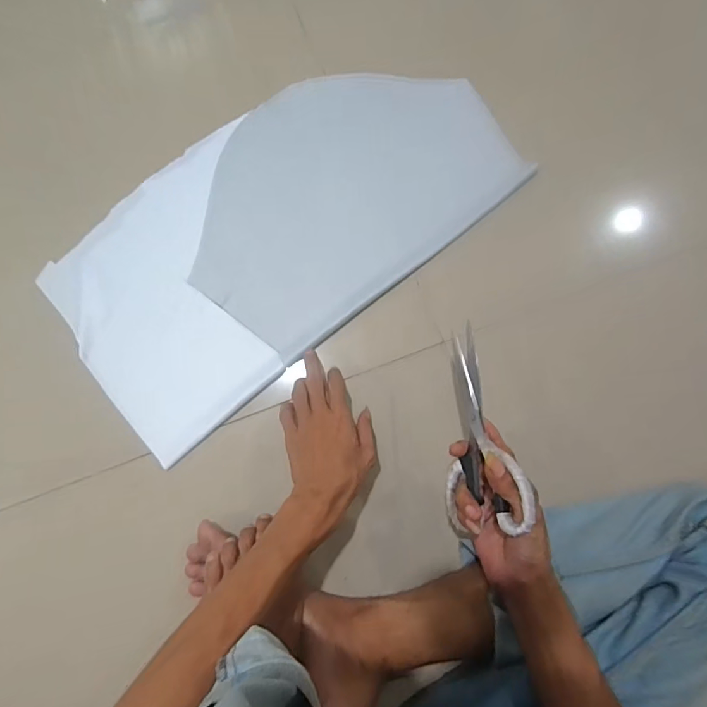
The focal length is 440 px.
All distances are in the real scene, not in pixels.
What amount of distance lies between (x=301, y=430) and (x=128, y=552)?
0.241 metres

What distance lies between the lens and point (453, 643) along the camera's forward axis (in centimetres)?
43.1

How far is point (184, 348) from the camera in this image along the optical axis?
1.764 feet

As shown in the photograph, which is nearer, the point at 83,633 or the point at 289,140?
the point at 83,633

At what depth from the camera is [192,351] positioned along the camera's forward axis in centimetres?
53.8

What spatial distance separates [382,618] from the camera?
0.438 metres

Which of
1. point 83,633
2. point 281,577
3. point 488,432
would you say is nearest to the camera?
point 281,577

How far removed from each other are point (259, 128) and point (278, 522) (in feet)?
1.660

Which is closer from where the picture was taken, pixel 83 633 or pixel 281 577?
pixel 281 577

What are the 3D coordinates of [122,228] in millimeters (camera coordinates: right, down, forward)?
(-295, -160, 569)

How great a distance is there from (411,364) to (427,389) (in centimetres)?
3.4

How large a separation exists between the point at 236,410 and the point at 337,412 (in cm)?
13.8

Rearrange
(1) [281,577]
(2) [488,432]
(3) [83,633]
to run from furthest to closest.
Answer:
1. (3) [83,633]
2. (2) [488,432]
3. (1) [281,577]

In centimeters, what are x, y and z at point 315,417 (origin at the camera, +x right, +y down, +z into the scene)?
(-3.9, 6.7, 46.4)

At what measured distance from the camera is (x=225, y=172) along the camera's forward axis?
59.3 cm

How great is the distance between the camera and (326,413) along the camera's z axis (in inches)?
18.23

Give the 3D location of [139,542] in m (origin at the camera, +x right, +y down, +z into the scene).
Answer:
(-0.238, 0.211, 0.495)

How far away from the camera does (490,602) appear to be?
43.2 cm

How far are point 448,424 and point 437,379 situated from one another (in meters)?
0.053

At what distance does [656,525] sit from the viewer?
420 mm

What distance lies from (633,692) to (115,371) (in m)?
0.600

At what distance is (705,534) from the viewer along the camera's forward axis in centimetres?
40.0

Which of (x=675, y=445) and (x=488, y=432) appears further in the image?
(x=675, y=445)
